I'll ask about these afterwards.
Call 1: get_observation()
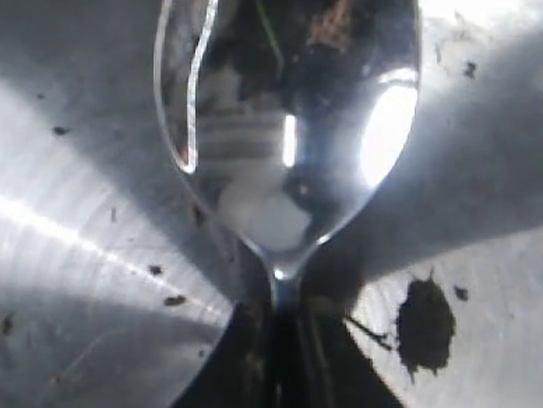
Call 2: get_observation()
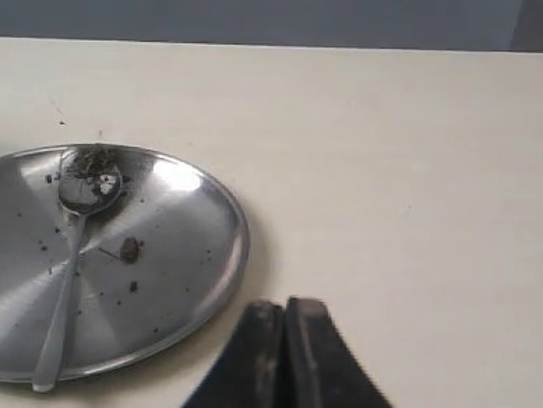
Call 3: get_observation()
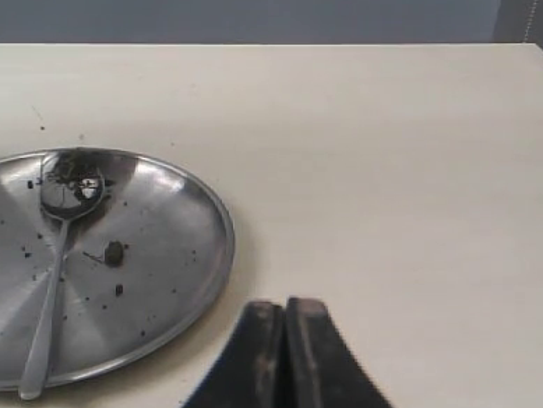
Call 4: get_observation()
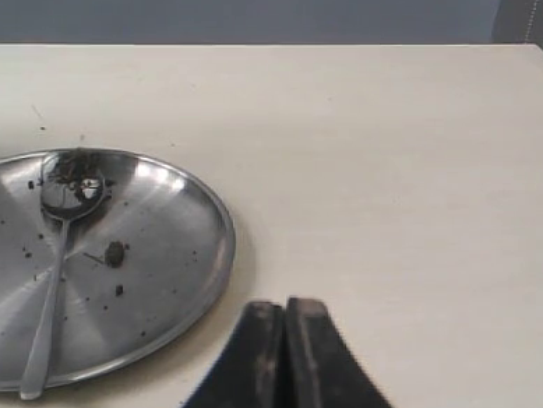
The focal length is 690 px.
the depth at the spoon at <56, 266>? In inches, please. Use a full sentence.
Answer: The distance from the camera to the spoon at <56, 266> is 15.7 inches.
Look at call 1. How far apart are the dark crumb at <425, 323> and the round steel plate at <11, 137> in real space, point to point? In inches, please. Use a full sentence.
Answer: The straight-line distance between the dark crumb at <425, 323> and the round steel plate at <11, 137> is 3.3 inches.
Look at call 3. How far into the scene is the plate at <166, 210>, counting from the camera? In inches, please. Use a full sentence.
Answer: In camera coordinates, the plate at <166, 210> has a depth of 17.3 inches.
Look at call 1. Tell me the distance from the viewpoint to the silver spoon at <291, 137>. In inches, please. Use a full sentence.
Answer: The z-distance from the camera to the silver spoon at <291, 137> is 4.2 inches.
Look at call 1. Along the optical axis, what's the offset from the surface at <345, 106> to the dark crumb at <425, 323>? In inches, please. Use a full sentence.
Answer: Relative to the camera, the dark crumb at <425, 323> is deeper than the surface at <345, 106> by 1.1 inches.
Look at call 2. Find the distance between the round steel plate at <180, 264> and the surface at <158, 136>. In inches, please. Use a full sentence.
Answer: The direct distance between the round steel plate at <180, 264> and the surface at <158, 136> works out to 6.0 inches.
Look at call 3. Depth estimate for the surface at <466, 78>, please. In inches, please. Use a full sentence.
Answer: The distance from the camera to the surface at <466, 78> comes out to 24.7 inches.
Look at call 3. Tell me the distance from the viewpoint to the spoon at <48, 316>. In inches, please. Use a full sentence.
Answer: Along the camera's viewing axis, the spoon at <48, 316> is 14.5 inches out.
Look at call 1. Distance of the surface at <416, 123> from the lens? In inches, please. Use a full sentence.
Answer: By my estimate, the surface at <416, 123> is 4.8 inches from the camera.
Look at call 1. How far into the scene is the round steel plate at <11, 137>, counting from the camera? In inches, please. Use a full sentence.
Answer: The round steel plate at <11, 137> appears at a camera distance of 4.8 inches.
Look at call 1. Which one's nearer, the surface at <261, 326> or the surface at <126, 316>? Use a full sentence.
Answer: Between the surface at <261, 326> and the surface at <126, 316>, the lens is nearest to the surface at <261, 326>.
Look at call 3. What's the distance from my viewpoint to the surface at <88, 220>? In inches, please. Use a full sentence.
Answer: By my estimate, the surface at <88, 220> is 17.1 inches from the camera.
